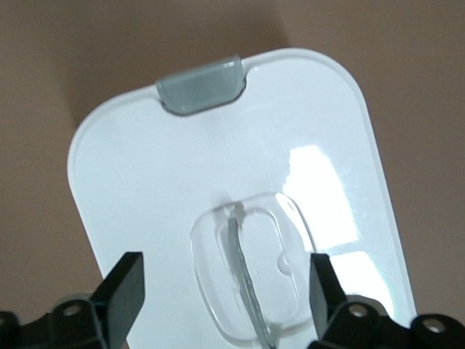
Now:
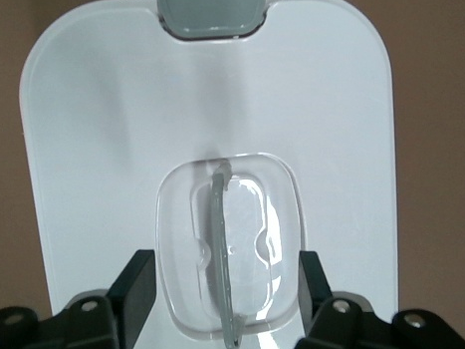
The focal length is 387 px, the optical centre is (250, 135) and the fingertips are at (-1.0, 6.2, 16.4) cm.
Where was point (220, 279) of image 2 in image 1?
[247, 299]
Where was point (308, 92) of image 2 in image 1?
[294, 134]
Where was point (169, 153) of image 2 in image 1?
[191, 205]
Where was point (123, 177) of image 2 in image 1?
[160, 232]
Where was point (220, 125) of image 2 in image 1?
[227, 175]
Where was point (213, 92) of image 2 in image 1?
[216, 151]
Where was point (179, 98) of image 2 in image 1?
[190, 161]
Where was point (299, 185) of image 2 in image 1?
[303, 212]
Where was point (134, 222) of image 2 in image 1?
[176, 264]
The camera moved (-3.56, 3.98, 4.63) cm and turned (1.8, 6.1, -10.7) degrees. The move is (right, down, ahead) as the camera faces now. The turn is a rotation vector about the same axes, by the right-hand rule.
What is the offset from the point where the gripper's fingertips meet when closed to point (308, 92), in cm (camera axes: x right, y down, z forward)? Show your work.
Match in image 1: (294, 134)
Lens distortion: small
Without the rotation = (294, 134) rotated by (-1.8, -6.1, 10.7) degrees = (251, 150)
Disparity in y = 150 − 92 = 58 px
Pixels from centre = 150 − 135 = 15 px
Depth = (focal length × move down − pixels from centre × move ahead) / disparity = (387 × 3.98 − 15 × 4.63) / 58 = (1540.26 − 69.45) / 58 = 1470.81 / 58 = 25.4 cm
Right of the camera = (x − centre x) × depth / focal length = (308 − 250) × 25.4 / 387 = 3.8 cm
Down from the camera = (y − centre y) × depth / focal length = (92 − 135) × 25.4 / 387 = -2.8 cm
Offset = (right, down, depth) − fingertips = (3.8, -2.8, 25.4) − (-1.0, 6.2, 16.4) = (4.8, -9.0, 9.0) cm
Between the fingers? no
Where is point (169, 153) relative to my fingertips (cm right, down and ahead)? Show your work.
Match in image 1: (191, 205)
Lens distortion: small
Without the rotation = (191, 205) rotated by (-1.8, -6.1, 10.7) degrees = (134, 203)
Disparity in y = 203 − 153 = 50 px
Pixels from centre = 203 − 135 = 68 px
Depth = (focal length × move down − pixels from centre × move ahead) / disparity = (387 × 3.98 − 68 × 4.63) / 50 = (1540.26 − 314.84) / 50 = 1225.42 / 50 = 24.5 cm
Right of the camera = (x − centre x) × depth / focal length = (169 − 250) × 24.5 / 387 = -5.1 cm
Down from the camera = (y − centre y) × depth / focal length = (153 − 135) × 24.5 / 387 = 1.1 cm
Offset = (right, down, depth) − fingertips = (-5.1, 1.1, 24.5) − (-1.0, 6.2, 16.4) = (-4.1, -5.1, 8.1) cm
Between the fingers? no
